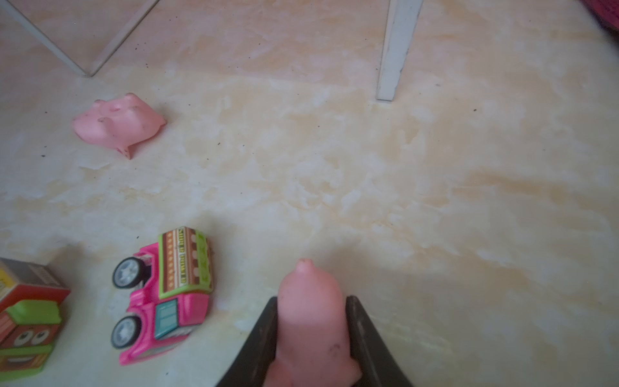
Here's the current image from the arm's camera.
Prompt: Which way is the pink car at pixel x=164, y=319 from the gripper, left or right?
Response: Left.

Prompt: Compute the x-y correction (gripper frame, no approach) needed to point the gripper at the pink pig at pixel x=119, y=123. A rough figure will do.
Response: Move the gripper 13 cm left and 6 cm up.

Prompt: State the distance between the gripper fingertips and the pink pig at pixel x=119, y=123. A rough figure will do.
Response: I'd put it at 17 cm.

